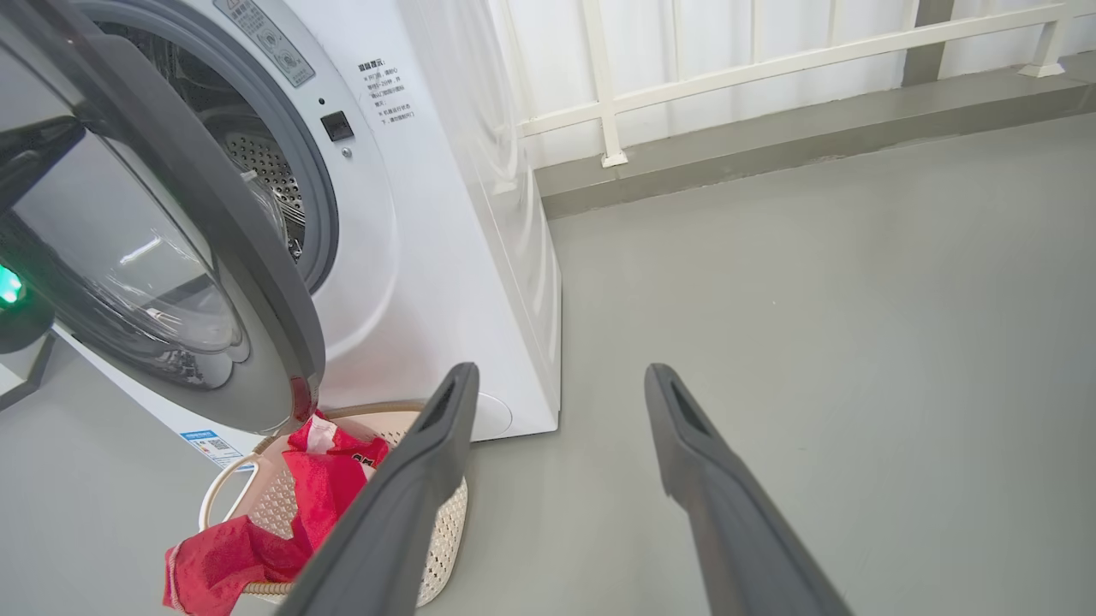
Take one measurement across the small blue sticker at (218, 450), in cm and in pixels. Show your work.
Physical size ≈ 8.0 cm
Edge pixels: (193, 432), (233, 461)
Size in the image = √((233 - 193)² + (461 - 432)²) = 49 px
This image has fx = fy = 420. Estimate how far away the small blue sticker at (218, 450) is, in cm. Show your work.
Distance from the camera = focal length · physical size / size in the image = 420 · 8.0 / 49 = 68.6 cm
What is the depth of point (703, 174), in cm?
118.0
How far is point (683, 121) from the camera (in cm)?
135.9
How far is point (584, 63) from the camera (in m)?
1.201
